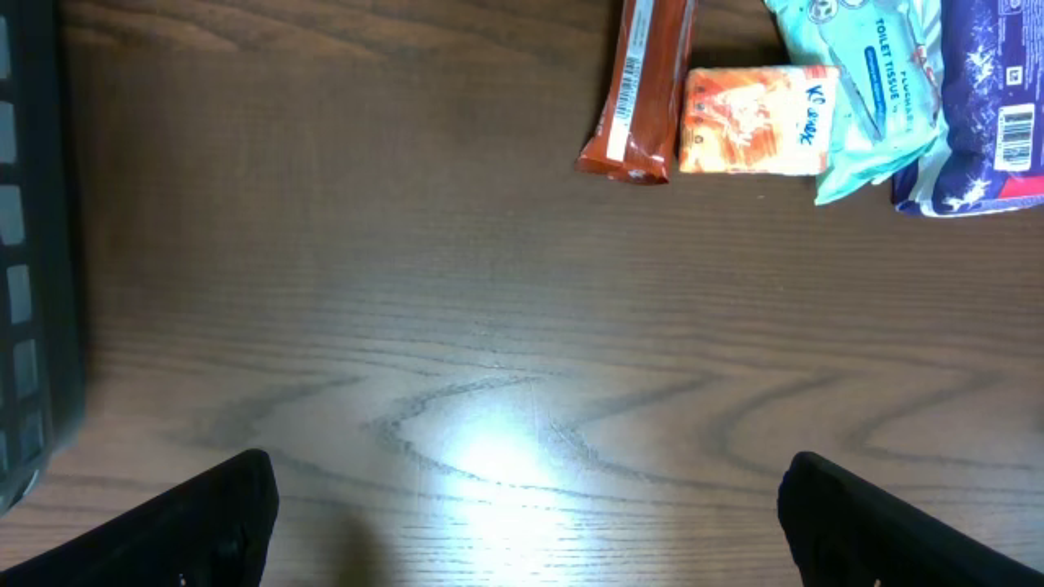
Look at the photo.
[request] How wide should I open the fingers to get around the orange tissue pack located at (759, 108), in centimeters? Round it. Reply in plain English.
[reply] To grasp the orange tissue pack located at (759, 108), the gripper must open about 5 cm.
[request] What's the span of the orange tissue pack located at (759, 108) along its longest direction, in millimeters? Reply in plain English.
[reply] A ruler laid along the orange tissue pack located at (759, 108) would read about 76 mm.
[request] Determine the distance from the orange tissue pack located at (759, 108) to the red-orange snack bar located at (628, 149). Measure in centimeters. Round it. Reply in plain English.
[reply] The direct distance between the orange tissue pack located at (759, 108) and the red-orange snack bar located at (628, 149) works out to 7 cm.
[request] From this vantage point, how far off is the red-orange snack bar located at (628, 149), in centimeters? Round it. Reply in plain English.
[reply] The range from the camera to the red-orange snack bar located at (628, 149) is 28 cm.
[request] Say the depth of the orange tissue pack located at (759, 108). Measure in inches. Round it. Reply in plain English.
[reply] The distance from the camera to the orange tissue pack located at (759, 108) is 11 in.
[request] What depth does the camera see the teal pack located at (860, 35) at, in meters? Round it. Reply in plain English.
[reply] The camera is separated from the teal pack located at (860, 35) by 0.26 m.
